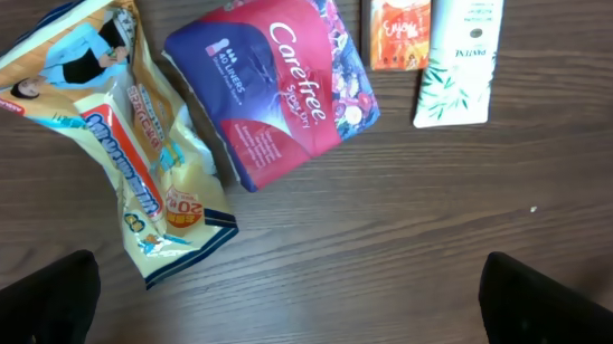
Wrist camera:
Tap the purple soft-plastic Carefree pack on its side farthest from the small orange tissue packet at x=401, y=19. Does it scoot right or left as the camera sees it? Answer: Right
If you removed whichever of the small orange tissue packet at x=401, y=19 or the purple soft-plastic Carefree pack is further left in the image, which would remain? Answer: The small orange tissue packet
Is the yellow foil snack bag at x=126, y=133 less or more of a hazard to an arm working on the right side of the view than to one on the left? Answer: Less
